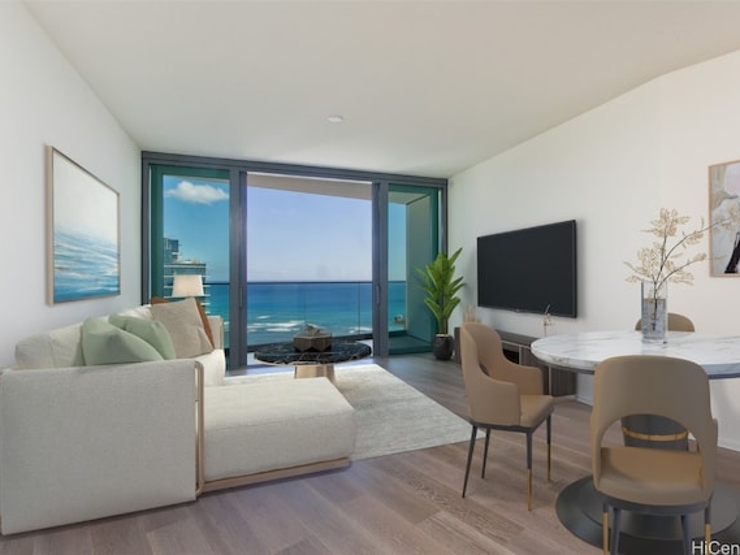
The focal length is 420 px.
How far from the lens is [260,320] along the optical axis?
6189mm

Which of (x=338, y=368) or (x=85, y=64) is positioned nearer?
(x=85, y=64)

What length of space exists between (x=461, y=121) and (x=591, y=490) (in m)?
3.24

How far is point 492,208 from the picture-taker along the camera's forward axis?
525cm

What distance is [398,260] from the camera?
21.2 feet

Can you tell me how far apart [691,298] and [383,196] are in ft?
13.2

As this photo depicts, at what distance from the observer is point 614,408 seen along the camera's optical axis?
1.40 metres

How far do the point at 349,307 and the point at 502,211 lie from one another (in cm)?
290

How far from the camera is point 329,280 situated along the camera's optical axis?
761 cm

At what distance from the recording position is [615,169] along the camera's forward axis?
3498mm

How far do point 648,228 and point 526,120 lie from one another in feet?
5.00

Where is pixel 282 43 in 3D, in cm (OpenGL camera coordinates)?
(-56, 151, -270)

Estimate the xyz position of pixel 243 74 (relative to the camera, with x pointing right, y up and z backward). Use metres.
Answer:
(-0.93, 1.50, -3.11)

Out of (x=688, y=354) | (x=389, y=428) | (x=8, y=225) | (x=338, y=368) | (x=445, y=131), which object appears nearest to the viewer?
(x=688, y=354)

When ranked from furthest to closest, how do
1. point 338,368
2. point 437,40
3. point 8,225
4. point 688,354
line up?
point 338,368
point 437,40
point 8,225
point 688,354

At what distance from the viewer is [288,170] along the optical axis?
18.2 ft

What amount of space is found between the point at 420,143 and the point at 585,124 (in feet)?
5.51

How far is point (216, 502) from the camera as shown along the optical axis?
2164 millimetres

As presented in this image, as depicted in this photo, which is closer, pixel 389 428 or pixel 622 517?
pixel 622 517

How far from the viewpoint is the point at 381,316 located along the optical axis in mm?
6162

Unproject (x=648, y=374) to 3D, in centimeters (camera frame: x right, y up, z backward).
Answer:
(91, -32, -134)

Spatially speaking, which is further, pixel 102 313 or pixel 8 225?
pixel 102 313

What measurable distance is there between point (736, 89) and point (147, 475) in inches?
164
